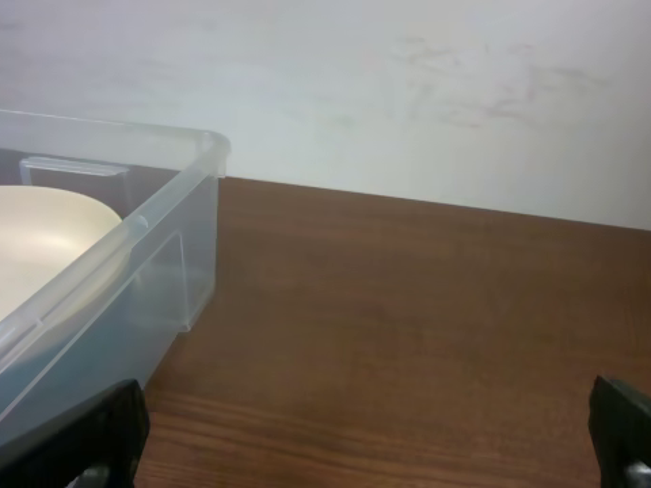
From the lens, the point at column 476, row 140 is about 56.8 cm away.
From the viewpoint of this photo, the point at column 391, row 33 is 52.9 cm away.
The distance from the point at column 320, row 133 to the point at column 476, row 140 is 20.9 cm.
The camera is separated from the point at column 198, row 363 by 33.1 cm.
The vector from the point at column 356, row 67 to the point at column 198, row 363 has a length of 40.7 cm.
